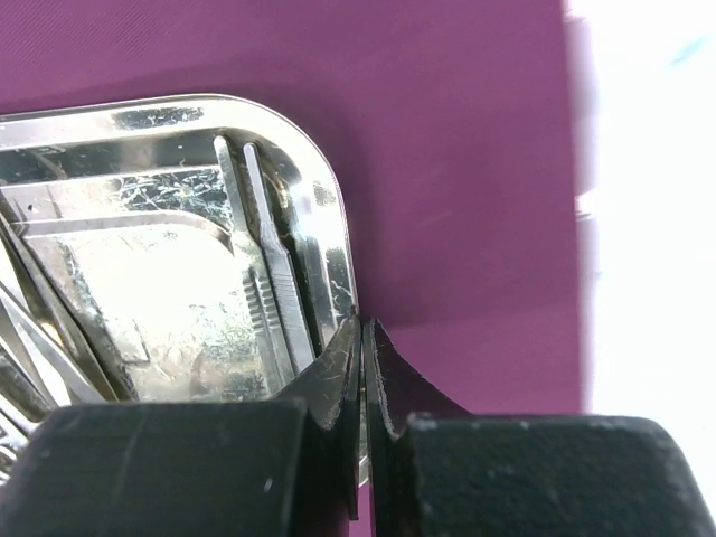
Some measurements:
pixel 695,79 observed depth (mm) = 119
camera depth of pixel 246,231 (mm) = 137
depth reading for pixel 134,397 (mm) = 169
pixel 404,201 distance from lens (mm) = 138
